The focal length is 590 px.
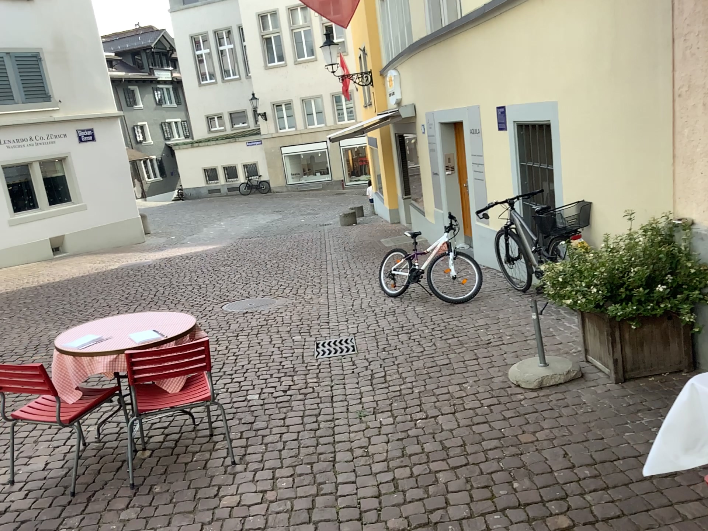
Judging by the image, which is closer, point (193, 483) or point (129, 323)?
point (193, 483)

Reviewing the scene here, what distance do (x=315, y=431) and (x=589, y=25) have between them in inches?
144

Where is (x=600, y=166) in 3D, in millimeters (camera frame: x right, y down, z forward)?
(1998, -791, 4668)

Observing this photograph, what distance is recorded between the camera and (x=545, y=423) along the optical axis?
3.26 meters

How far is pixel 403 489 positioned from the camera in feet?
9.34

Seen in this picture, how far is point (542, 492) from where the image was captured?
262 cm

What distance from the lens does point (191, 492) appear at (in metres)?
3.03

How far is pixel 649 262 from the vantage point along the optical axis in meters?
3.63

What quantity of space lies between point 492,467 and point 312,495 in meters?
0.90

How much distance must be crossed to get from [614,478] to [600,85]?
3072 mm

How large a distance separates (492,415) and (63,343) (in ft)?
8.31

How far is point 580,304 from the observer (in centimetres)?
381

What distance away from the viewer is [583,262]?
3988 mm

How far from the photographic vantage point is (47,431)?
3.99 metres

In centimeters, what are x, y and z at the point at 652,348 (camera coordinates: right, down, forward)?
(187, 51, 362)

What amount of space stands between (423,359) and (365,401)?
829 mm

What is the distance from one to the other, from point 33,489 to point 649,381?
11.8 ft

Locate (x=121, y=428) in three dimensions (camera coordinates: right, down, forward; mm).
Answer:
(-1541, 1110, 4016)

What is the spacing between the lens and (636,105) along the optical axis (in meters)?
4.05
